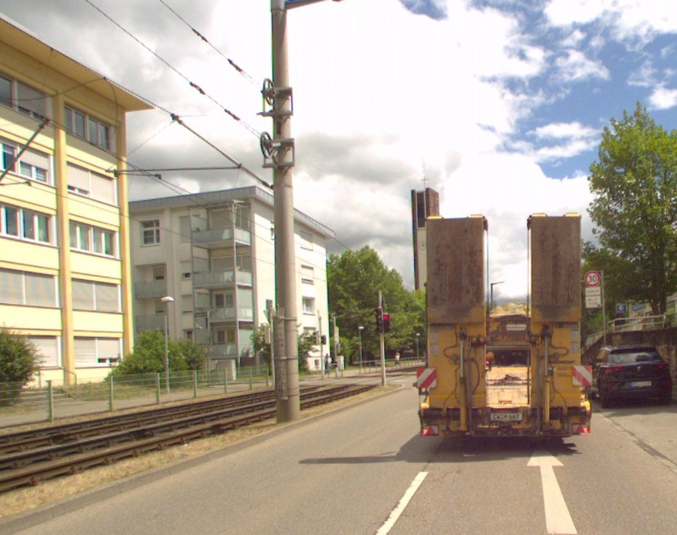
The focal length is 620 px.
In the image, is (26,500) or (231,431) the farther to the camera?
(231,431)

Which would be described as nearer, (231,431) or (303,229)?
(231,431)

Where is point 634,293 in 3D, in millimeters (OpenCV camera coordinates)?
(12250, 905, 23643)

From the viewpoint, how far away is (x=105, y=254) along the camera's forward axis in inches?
1392

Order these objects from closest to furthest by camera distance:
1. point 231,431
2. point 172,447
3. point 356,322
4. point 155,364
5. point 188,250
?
point 172,447 < point 231,431 < point 155,364 < point 188,250 < point 356,322

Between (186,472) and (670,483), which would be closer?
(670,483)

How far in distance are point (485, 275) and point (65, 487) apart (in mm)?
6022

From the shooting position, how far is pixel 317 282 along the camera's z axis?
5718 cm

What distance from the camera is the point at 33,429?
17.8 meters

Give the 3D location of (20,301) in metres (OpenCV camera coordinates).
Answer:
(-12.36, 1.64, 29.65)

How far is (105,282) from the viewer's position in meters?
34.1

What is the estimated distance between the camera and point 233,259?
158 ft

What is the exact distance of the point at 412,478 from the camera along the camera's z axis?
7.97m

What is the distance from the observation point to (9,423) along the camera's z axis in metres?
18.3

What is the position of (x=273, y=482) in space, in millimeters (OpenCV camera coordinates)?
(-730, 2547, 7585)

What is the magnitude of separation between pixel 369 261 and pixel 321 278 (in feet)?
39.1

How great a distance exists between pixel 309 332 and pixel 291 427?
3570cm

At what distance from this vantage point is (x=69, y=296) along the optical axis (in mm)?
31583

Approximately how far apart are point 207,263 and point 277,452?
42761mm

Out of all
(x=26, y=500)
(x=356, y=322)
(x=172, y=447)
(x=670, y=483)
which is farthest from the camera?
(x=356, y=322)

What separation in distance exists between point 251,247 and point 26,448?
120ft

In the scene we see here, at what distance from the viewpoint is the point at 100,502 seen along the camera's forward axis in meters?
7.02

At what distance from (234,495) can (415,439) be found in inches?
169
